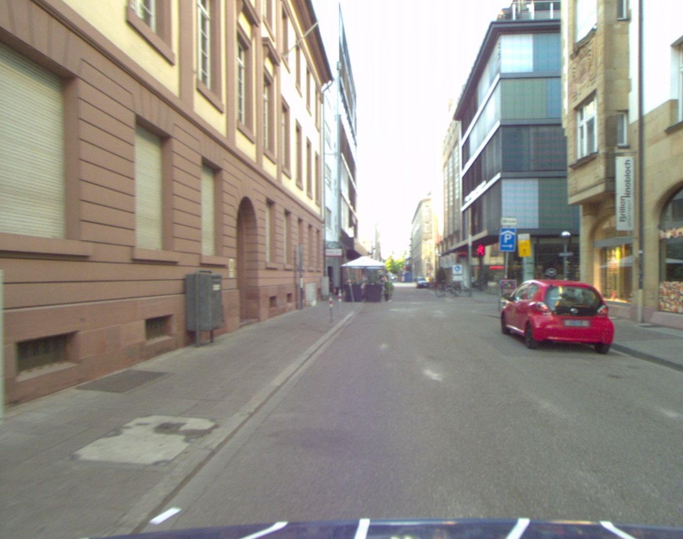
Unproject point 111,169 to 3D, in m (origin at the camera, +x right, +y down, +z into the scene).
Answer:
(-3.37, -1.47, 7.19)

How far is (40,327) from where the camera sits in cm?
563

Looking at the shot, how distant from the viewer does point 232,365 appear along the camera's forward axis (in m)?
8.46

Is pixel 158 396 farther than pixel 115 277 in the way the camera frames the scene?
No

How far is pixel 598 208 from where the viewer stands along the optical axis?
15.7m

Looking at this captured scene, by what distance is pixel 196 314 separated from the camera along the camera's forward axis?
9.29 metres

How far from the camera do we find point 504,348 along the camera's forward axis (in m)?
10.1

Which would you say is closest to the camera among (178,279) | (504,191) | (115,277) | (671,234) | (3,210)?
(3,210)

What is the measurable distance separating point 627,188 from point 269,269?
11.2 m

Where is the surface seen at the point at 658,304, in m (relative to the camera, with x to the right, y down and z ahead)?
(8.75, 0.98, 12.43)

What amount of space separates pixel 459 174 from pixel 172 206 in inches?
1780

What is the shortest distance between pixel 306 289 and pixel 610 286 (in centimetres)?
1282

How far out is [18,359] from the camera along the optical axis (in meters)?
5.55

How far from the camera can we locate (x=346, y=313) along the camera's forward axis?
20260mm

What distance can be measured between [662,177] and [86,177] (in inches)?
519

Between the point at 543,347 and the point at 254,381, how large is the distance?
5.92 m

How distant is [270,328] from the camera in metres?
13.9

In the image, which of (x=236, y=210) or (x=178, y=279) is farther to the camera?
(x=236, y=210)

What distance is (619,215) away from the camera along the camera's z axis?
524 inches

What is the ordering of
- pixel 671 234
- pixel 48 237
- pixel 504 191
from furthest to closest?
pixel 504 191 > pixel 671 234 > pixel 48 237

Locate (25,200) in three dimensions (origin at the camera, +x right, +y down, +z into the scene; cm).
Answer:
(-376, -81, 587)

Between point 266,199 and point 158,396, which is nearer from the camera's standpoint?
point 158,396

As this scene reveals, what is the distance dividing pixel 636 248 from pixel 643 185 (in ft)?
6.01
